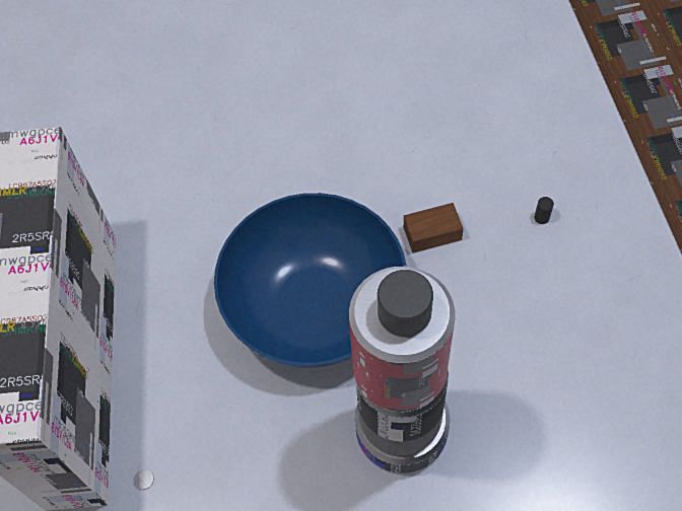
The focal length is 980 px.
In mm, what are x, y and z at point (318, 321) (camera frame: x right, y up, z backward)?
(-22, -65, -951)

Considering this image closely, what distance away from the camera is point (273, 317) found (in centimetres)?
95.3

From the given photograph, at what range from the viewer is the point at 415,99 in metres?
1.08

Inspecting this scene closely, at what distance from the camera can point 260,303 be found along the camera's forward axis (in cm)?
95.8

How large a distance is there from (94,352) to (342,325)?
0.767 ft

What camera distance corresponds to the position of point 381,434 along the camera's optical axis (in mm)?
811

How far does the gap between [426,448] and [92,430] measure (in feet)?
0.96

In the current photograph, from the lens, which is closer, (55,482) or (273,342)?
(55,482)

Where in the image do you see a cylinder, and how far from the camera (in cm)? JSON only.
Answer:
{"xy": [405, 302], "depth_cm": 64.7}

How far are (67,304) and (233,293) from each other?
18.0 centimetres

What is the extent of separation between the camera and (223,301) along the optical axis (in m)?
0.92

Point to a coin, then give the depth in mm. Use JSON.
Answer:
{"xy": [143, 479], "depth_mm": 887}

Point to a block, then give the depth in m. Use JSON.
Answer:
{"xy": [432, 227], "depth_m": 0.971}

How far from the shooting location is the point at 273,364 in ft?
3.07

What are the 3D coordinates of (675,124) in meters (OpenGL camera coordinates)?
(0.665, 0.261, -1.941)

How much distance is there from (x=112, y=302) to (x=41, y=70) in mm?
322

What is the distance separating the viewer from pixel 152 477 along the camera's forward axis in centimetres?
88.7

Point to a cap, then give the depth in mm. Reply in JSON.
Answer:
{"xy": [544, 210], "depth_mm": 971}

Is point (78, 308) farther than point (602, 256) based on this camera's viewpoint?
No

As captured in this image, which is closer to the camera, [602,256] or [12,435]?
[12,435]

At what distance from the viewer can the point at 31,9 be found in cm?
116.3
